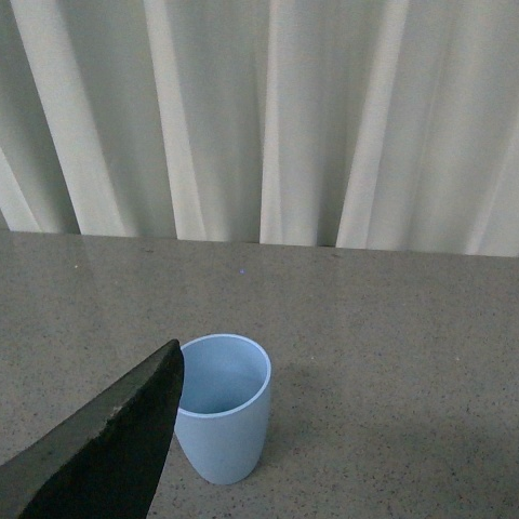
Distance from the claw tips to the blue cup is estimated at 21 cm.
